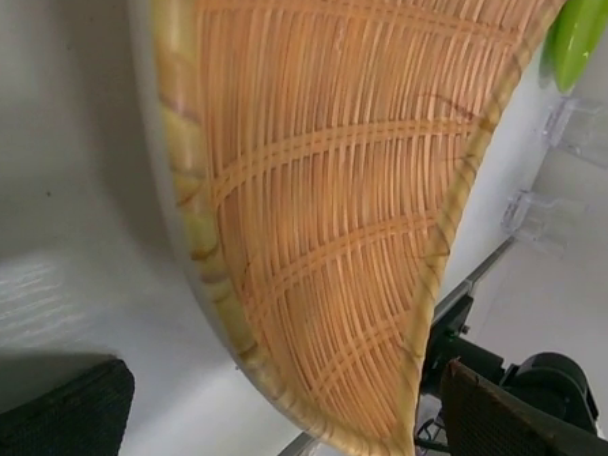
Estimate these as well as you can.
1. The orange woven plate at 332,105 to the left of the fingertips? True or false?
False.
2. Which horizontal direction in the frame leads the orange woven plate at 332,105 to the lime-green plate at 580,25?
right
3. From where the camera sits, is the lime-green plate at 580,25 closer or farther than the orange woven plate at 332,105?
farther
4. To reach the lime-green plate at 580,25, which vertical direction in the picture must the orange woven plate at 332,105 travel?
up
